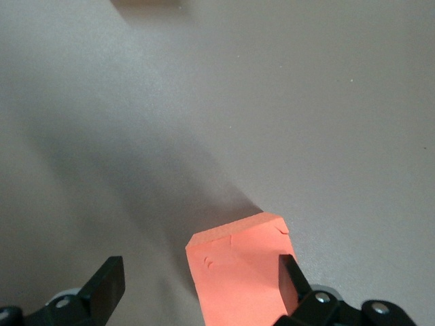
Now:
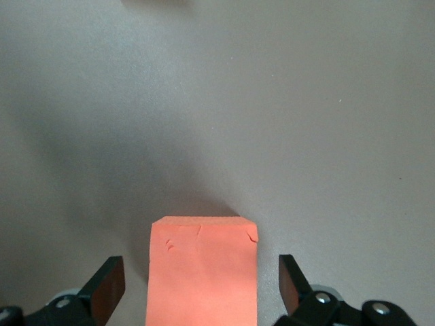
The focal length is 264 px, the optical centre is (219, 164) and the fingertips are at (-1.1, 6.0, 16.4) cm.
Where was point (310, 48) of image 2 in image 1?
[313, 35]
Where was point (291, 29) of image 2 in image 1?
[292, 19]
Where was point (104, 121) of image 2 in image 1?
[124, 135]
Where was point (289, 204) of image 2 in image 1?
[316, 189]
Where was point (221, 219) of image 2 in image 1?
[247, 221]
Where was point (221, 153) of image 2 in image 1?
[242, 150]
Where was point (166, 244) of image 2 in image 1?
[204, 263]
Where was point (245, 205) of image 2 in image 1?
[274, 197]
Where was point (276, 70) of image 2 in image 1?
[283, 61]
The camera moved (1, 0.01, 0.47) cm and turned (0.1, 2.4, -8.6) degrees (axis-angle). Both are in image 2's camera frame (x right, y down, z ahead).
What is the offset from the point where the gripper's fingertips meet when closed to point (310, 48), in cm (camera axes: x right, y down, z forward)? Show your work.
In image 1: (313, 35)
Lens distortion: small
Without the rotation = (313, 35) rotated by (-0.1, -2.4, 8.6) degrees = (318, 52)
Disparity in x = 318 - 310 = 8 px, too small to triangulate
Depth by eye ≈ 23.3 cm
Right of the camera = (x - centre x) * depth / focal length = (310 - 219) * 23.3 / 264 = 8.0 cm
Down from the camera = (y - centre y) * depth / focal length = (48 - 164) * 23.3 / 264 = -10.2 cm
Offset = (right, down, depth) - fingertips = (8.0, -10.2, 23.3) - (-1.1, 6.0, 16.4) = (9.1, -16.2, 6.9) cm
Between the fingers? no
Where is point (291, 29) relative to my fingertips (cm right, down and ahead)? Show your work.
In image 1: (292, 19)
Lens distortion: small
Without the rotation = (292, 19) rotated by (-0.1, -2.4, 8.6) degrees = (301, 33)
Disparity in x = 301 - 291 = 10 px
Pixels from centre = 301 - 219 = 82 px
Depth = (focal length * move right - pixels from centre * move ahead) / disparity = (264 * 1 - 82 * 0.47) / 10 = (264 - 38.54) / 10 = 225.46 / 10 = 22.5 cm
Right of the camera = (x - centre x) * depth / focal length = (291 - 219) * 22.5 / 264 = 6.1 cm
Down from the camera = (y - centre y) * depth / focal length = (29 - 164) * 22.5 / 264 = -11.5 cm
Offset = (right, down, depth) - fingertips = (6.1, -11.5, 22.5) - (-1.1, 6.0, 16.4) = (7.2, -17.5, 6.1) cm
Between the fingers? no
